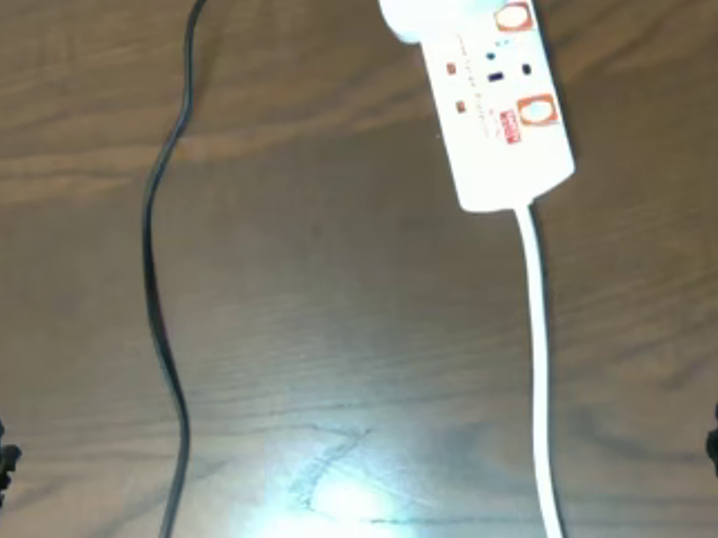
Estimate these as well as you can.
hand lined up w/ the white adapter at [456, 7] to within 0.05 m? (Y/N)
N
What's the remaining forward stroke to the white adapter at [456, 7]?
0.307 m
